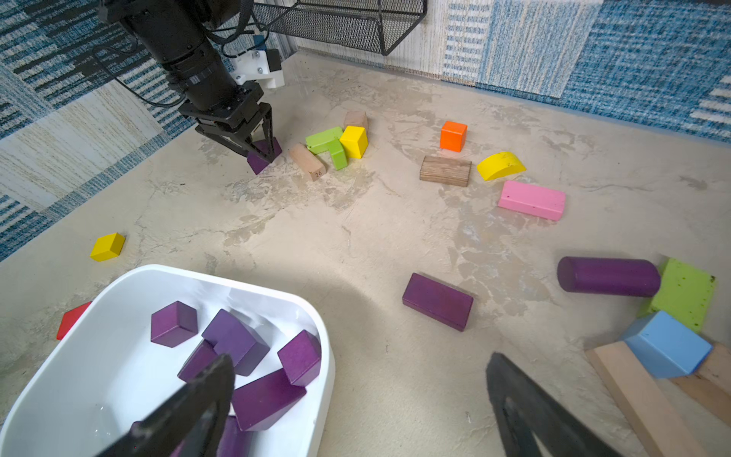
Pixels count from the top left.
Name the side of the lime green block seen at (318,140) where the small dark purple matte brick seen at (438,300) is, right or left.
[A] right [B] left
A

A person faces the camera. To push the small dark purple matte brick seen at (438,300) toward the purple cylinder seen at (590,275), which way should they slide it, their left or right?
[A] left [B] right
A

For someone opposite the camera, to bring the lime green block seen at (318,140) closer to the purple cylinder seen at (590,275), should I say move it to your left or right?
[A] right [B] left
B

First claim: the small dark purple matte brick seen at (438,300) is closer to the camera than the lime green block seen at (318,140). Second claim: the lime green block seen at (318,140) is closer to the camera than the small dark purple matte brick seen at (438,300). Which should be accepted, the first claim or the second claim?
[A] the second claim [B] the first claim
B

